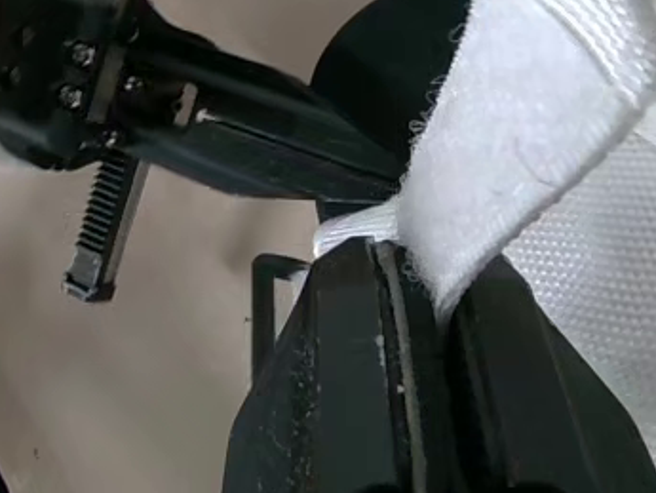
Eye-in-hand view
what is distance between the strap @ (529, 138) and the spot at pixel (73, 364)
In mm, please.
Answer: 247
what is distance between the spot at pixel (137, 113) and the spot at pixel (651, 332)
In mm, please.
Answer: 119
what is distance between the spot at pixel (546, 415) and the spot at pixel (33, 305)
In mm, please.
Answer: 272
what is distance between the spot at pixel (259, 446) and the spot at pixel (464, 440)
In mm, please.
Answer: 17
